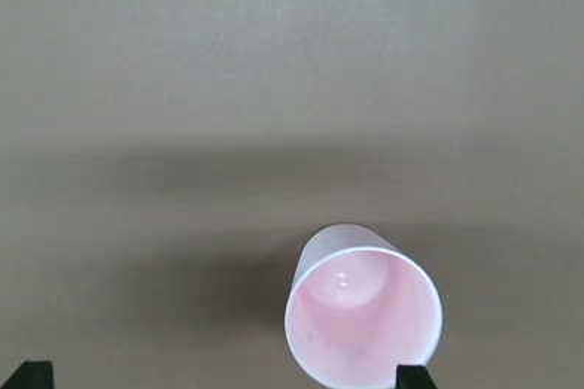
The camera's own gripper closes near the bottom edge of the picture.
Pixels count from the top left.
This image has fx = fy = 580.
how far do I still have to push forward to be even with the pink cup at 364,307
19.0 cm.
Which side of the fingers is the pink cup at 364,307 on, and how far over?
Right by 7.2 cm.
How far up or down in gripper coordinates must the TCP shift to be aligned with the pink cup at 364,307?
Down by 4.7 cm.
